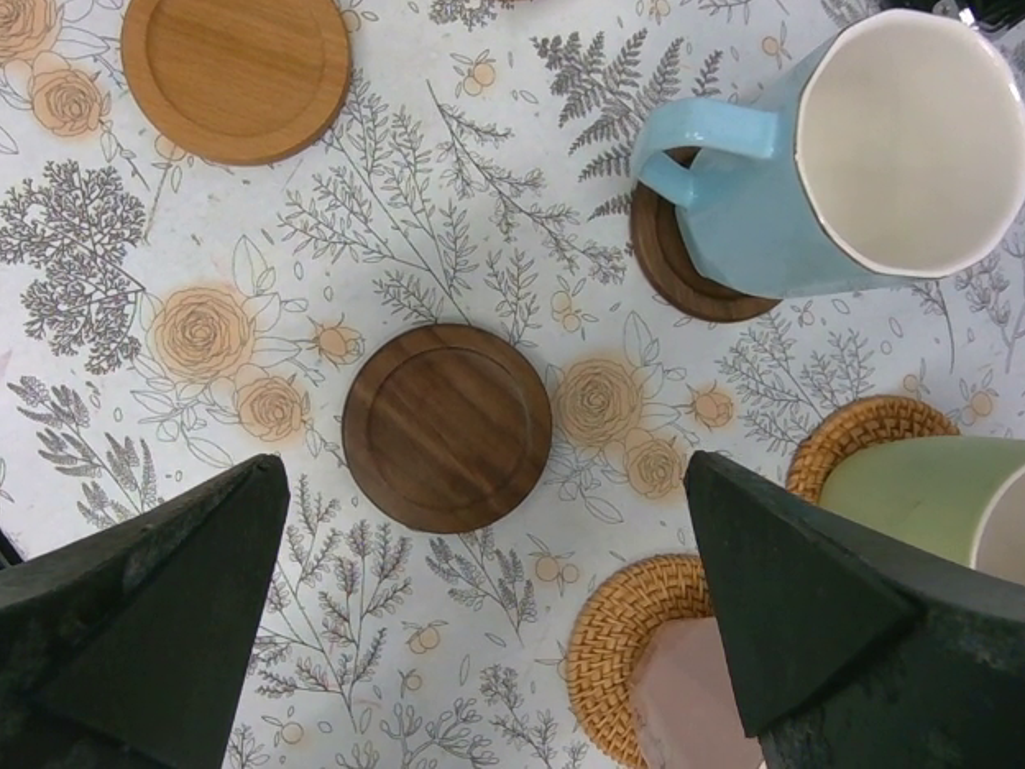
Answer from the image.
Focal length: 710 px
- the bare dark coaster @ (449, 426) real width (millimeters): 89
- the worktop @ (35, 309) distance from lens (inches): 11.1
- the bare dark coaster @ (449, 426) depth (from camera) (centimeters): 30.4
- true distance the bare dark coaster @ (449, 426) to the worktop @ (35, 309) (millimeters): 173
